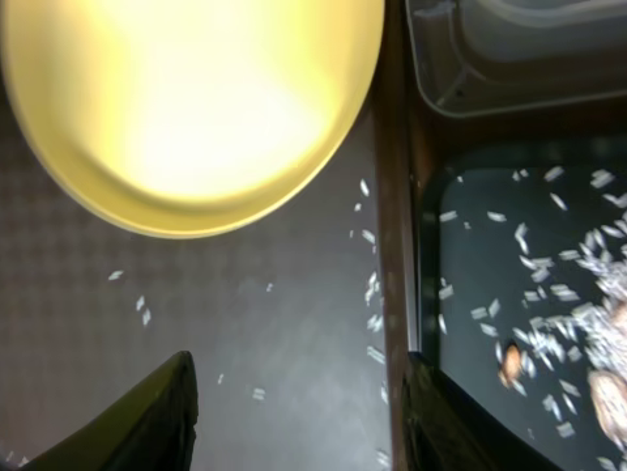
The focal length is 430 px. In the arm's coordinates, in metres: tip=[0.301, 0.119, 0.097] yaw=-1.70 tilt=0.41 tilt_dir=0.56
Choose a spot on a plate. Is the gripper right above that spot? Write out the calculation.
Plate: at (186, 100)
Where the gripper would land: (356, 283)
Offset right in the picture: about -0.084 m
Offset up in the picture: about 0.085 m
Picture right, in the arm's axes = (cos(yaw), sin(yaw)) = (cos(-1.70), sin(-1.70)) = (-0.129, -0.992)
Picture up, in the arm's axes = (-sin(yaw), cos(yaw)) = (0.992, -0.129)
Move = offset right * picture right + offset up * picture up = -0.084 * (-0.129, -0.992) + 0.085 * (0.992, -0.129) = (0.095, 0.072) m
Target = tip + move = (0.301, 0.119) + (0.095, 0.072) = (0.396, 0.191) m
Length of the move = sqrt(0.095^2 + 0.072^2) = 0.119 m
Lined up (within 0.02 m)? 0.119 >= 0.02, so no
